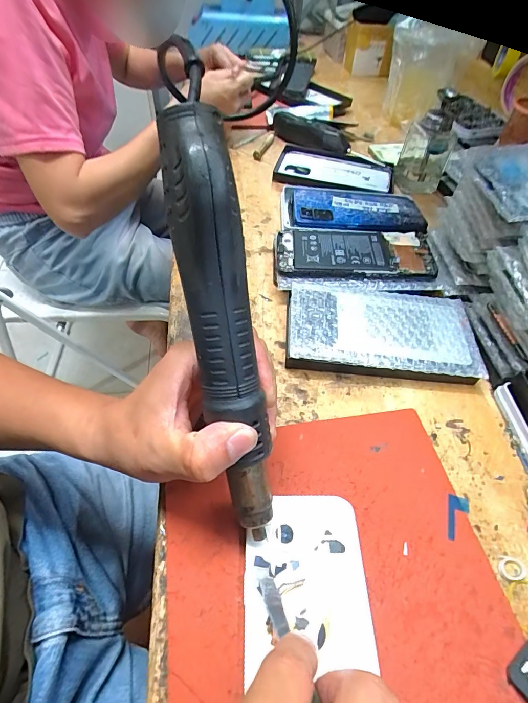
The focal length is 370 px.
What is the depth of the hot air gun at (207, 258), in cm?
20.2
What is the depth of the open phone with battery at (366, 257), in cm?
38.6
